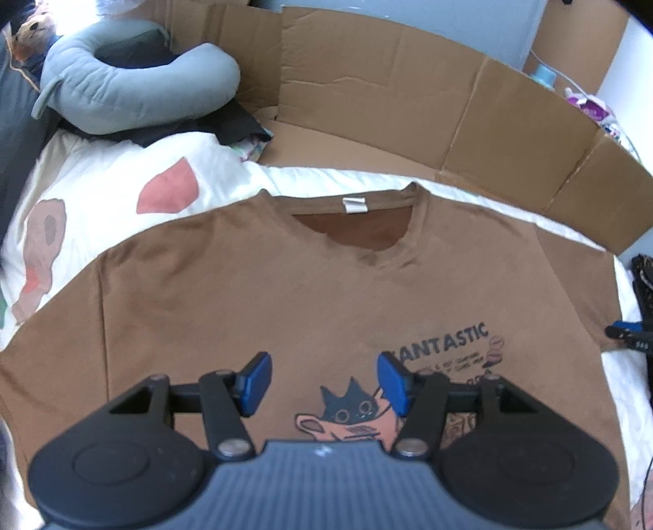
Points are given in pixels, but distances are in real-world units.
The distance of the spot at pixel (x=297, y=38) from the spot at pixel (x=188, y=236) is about 32.3 centimetres.
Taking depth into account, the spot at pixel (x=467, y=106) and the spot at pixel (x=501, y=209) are 16.1 centimetres apart.
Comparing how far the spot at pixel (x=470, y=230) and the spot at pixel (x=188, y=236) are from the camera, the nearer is the spot at pixel (x=188, y=236).
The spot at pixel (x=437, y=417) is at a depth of 6.5 centimetres.
